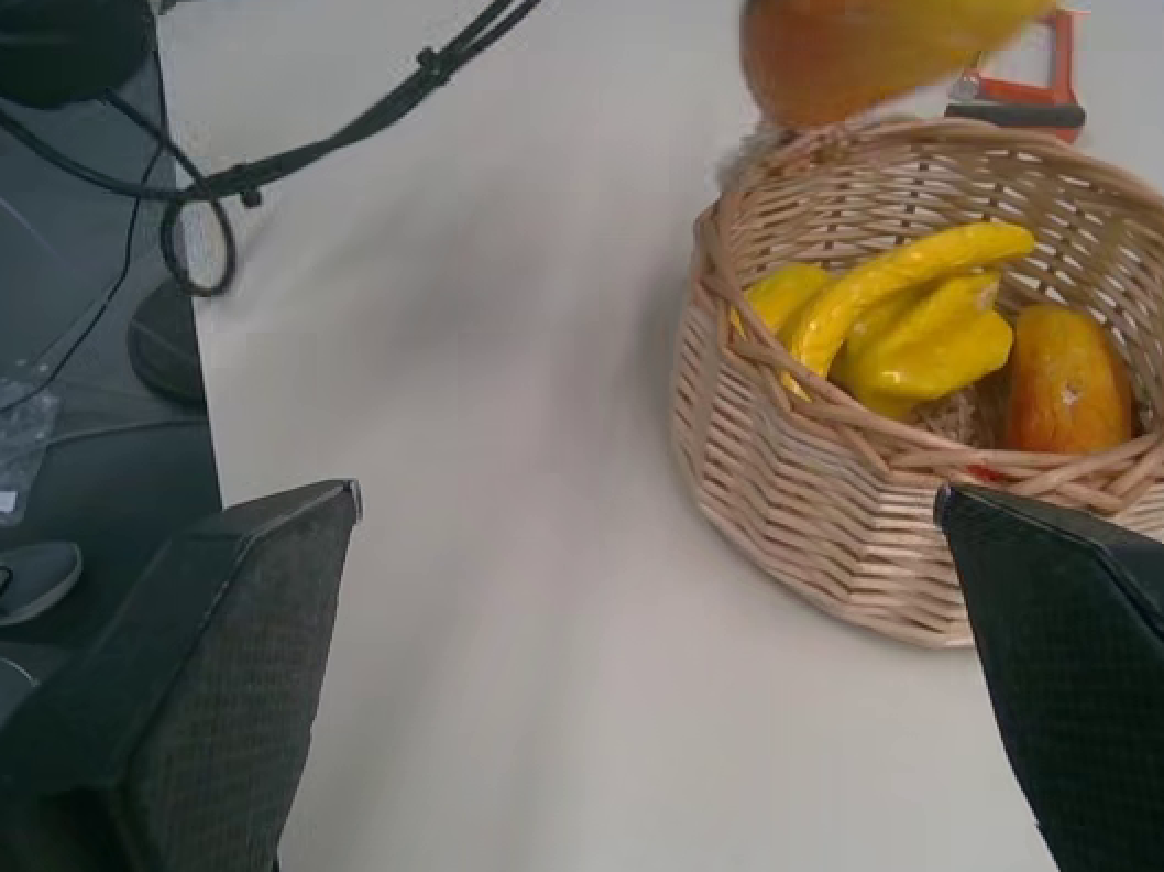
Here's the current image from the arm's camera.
i need the depth for the wicker basket
[inches] Round it. Write numbers in words. -> Eleven inches.
I need the width of the wicker basket. [inches] Round it. Write numbers in words. -> Eight inches.
